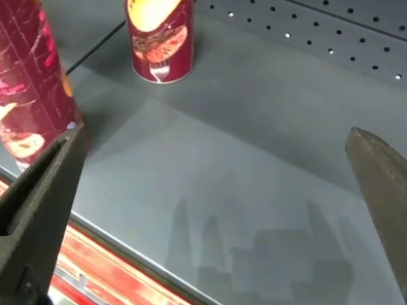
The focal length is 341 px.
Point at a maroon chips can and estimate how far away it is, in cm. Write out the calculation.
Location: (160, 26)
Endpoints: (127, 23), (192, 23)
Size in pixels = 192 - 127 = 65 px
Actual size ≈ 5.9 cm
Distance from the camera = focal length * actual size / size in pixels = 341 * 5.9 / 65 = 31.0 cm
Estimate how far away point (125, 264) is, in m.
0.25
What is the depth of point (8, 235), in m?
0.08
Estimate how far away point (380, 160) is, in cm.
10.3
